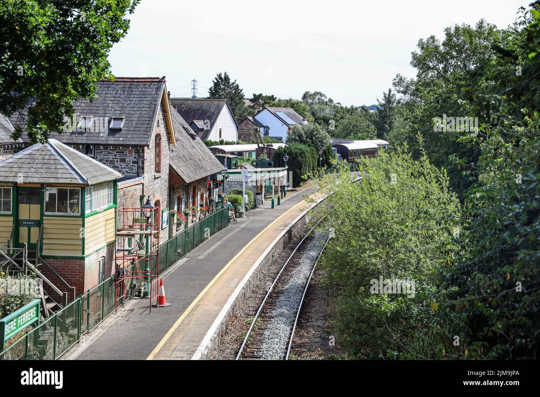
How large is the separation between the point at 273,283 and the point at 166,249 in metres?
4.65

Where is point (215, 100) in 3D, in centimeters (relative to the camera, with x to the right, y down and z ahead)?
(-648, -1174, 6550)

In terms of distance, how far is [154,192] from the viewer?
24.3 m

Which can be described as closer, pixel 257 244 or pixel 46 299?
pixel 46 299

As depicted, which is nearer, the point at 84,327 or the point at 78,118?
the point at 84,327

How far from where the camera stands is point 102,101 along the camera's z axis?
24734 mm

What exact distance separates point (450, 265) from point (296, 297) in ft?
42.3

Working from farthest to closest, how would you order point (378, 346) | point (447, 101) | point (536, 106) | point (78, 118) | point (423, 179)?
point (447, 101), point (78, 118), point (423, 179), point (378, 346), point (536, 106)

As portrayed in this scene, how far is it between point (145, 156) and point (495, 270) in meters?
17.6

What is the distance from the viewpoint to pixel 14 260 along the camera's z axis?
51.8 ft

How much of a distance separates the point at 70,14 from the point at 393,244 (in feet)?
35.7

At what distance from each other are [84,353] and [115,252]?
5.32 metres

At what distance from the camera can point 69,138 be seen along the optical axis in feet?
77.5

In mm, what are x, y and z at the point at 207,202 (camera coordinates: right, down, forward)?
(-3963, 222, 34500)

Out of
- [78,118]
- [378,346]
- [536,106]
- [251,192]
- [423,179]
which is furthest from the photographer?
[251,192]

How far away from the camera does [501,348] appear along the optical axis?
24.1 feet

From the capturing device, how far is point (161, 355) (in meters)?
13.5

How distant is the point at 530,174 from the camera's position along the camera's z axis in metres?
6.89

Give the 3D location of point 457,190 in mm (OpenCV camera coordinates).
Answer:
(10155, -417, 29734)

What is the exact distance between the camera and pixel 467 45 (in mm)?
38875

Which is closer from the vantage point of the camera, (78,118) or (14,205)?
(14,205)

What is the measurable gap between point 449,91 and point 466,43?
8.96 m

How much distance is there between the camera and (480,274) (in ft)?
25.9
